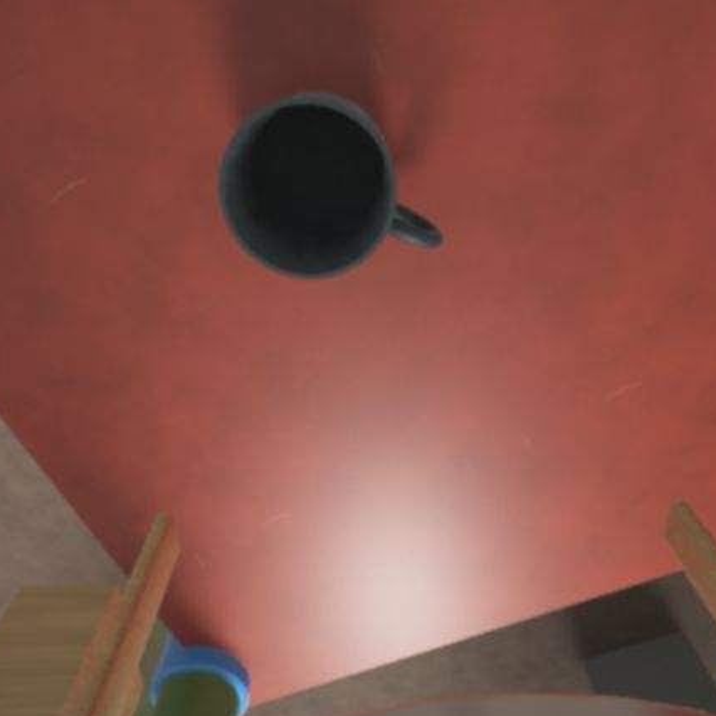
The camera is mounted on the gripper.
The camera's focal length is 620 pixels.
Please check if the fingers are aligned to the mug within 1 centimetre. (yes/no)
No.
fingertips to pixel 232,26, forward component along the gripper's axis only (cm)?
32.5
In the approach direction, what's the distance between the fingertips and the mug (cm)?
32.0
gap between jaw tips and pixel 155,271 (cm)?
35.9
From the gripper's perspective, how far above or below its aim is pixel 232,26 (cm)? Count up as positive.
9.5
